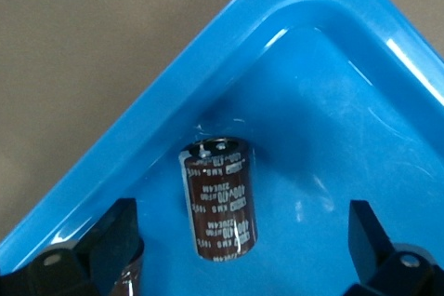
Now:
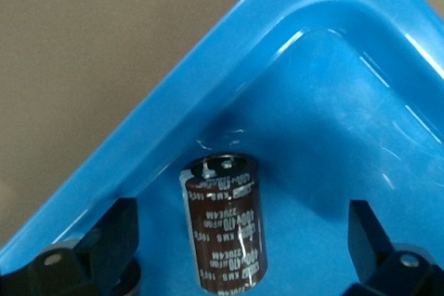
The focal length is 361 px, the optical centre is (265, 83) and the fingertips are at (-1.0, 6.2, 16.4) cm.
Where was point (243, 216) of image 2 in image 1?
[235, 190]
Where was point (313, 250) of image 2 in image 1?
[299, 224]
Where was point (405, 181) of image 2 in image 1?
[380, 160]
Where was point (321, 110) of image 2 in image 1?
[305, 98]
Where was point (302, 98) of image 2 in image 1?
[288, 87]
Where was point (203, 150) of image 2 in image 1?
[200, 134]
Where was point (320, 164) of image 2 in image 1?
[304, 145]
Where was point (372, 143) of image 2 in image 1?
[350, 127]
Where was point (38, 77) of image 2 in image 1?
[51, 70]
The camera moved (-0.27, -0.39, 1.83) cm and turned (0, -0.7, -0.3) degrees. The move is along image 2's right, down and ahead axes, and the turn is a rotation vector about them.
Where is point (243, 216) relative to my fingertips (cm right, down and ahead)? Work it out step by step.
Match in image 1: (235, 190)
Lens distortion: small
Without the rotation = (235, 190) rotated by (0, 0.7, 0.3) degrees = (239, 190)
Parallax in y = 190 - 216 = -26 px
Pixels from centre = 190 - 83 = 107 px
Depth = (focal length · move down - pixels from centre · move ahead) / parallax = (361 · (-0.39) - 107 · 1.83) / (-26) = (-140.79 - 195.81) / (-26) = -336.6 / (-26) = 12.9 cm
Right of the camera = (x - centre x) · depth / focal length = (243 - 265) · 12.9 / 361 = -0.8 cm
Down from the camera = (y - centre y) · depth / focal length = (216 - 83) · 12.9 / 361 = 4.8 cm
From the fingertips = (right, down, depth) - fingertips = (-0.8, 4.8, 12.9) - (-1.0, 6.2, 16.4) = (0.2, -1.4, -3.5) cm
Is that point where the fingertips would close? maybe
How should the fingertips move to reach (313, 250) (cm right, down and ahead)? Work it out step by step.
Match in image 1: (299, 224)
Lens distortion: small
Without the rotation = (299, 224) rotated by (0, 0.7, 0.3) degrees = (303, 224)
Parallax in y = 224 - 250 = -26 px
Pixels from centre = 224 - 83 = 141 px
Depth = (focal length · move down - pixels from centre · move ahead) / parallax = (361 · (-0.39) - 141 · 1.83) / (-26) = (-140.79 - 258.03) / (-26) = -398.82 / (-26) = 15.3 cm
Right of the camera = (x - centre x) · depth / focal length = (313 - 265) · 15.3 / 361 = 2.0 cm
Down from the camera = (y - centre y) · depth / focal length = (250 - 83) · 15.3 / 361 = 7.1 cm
From the fingertips = (right, down, depth) - fingertips = (2.0, 7.1, 15.3) - (-1.0, 6.2, 16.4) = (3.0, 0.9, -1.1) cm
Is that point where the fingertips would close? maybe
